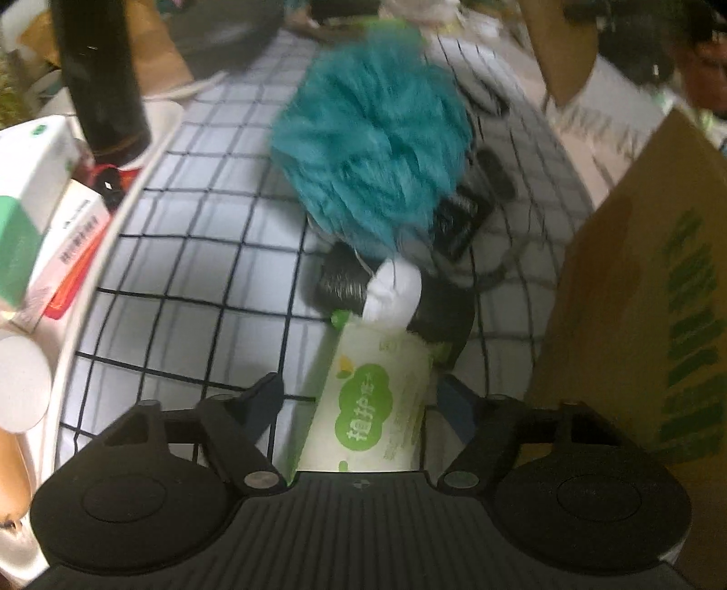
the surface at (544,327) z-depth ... 22.7 centimeters.
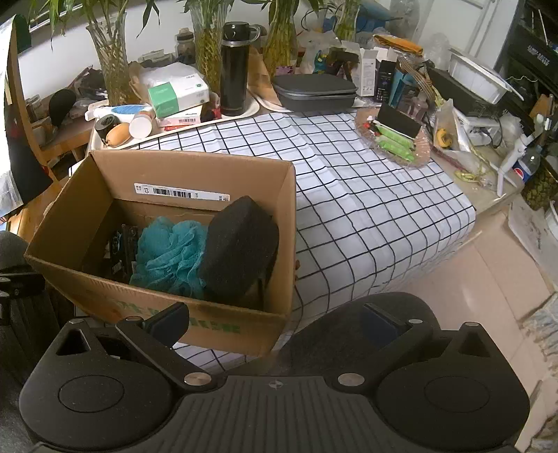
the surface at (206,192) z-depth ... 29.8 centimeters.
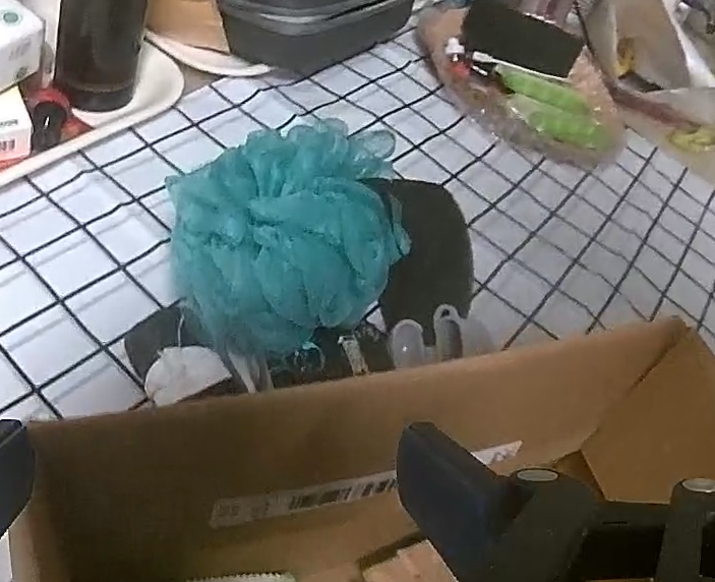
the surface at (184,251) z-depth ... 37.6 centimeters.
